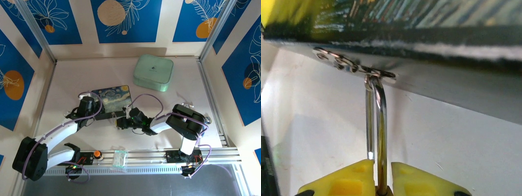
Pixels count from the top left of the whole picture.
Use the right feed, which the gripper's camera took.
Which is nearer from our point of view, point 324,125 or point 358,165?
point 358,165

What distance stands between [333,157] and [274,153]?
17.9cm

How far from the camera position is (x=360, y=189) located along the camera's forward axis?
0.230 feet

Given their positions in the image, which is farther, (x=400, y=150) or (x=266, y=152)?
(x=266, y=152)

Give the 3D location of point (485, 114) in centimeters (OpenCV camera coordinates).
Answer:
(4.8, 0.8, 10.1)

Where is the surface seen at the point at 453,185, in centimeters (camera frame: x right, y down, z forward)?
(2.1, 3.0, 6.6)

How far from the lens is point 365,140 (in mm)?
159

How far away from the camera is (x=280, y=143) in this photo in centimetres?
29.0

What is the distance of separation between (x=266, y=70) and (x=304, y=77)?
318mm

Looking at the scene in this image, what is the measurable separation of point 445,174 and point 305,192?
76mm

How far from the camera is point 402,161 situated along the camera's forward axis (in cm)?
13.0

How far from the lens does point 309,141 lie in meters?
0.226

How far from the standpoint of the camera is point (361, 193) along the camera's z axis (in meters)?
0.064

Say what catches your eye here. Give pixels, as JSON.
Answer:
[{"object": "small metal hasp", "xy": [353, 67]}]

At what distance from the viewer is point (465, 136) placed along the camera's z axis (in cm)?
10.6

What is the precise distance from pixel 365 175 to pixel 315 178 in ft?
0.509

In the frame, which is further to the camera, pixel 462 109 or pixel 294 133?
pixel 294 133

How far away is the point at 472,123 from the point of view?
106mm
